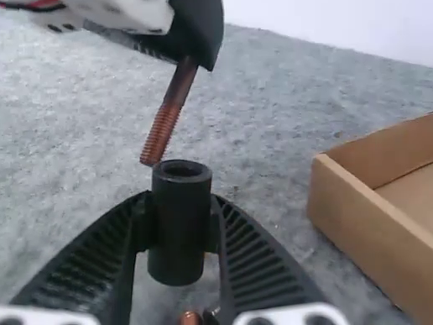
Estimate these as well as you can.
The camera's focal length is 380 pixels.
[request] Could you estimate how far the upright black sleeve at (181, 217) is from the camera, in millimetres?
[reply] 114 mm
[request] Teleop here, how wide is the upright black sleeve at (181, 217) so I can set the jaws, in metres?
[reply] 0.017 m
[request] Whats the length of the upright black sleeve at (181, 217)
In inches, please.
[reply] 1.6 in
